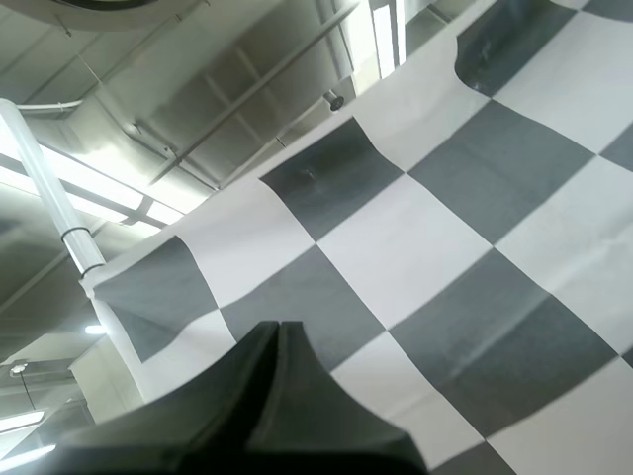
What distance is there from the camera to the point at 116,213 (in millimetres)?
2262

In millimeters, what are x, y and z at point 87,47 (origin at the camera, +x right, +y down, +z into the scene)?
(-1111, -889, 1791)

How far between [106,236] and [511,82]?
2.777m

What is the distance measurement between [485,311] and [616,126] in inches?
10.32

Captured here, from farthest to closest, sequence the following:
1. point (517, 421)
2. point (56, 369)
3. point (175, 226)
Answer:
point (56, 369) → point (175, 226) → point (517, 421)

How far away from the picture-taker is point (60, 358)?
382.1 centimetres

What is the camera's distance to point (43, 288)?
9.251ft

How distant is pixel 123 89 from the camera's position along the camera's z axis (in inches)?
81.25

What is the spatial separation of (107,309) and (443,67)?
57.2 centimetres

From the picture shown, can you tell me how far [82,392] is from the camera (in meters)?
3.725

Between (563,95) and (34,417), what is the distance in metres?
4.528

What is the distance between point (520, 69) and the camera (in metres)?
0.515

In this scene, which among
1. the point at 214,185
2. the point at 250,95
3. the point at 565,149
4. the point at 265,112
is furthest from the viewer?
the point at 214,185

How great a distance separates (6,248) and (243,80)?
5.918 feet

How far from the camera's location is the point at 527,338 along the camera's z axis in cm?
39.3

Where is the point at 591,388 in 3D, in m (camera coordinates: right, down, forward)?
(0.263, 0.149, 0.373)

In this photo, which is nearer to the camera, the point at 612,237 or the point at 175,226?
the point at 612,237

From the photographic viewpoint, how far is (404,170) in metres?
0.523

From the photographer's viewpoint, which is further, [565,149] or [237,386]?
[565,149]

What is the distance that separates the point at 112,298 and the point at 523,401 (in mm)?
528

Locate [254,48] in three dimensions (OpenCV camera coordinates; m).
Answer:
(-0.411, -1.121, 2.283)

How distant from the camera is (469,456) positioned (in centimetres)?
41.0

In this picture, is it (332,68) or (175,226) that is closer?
(175,226)
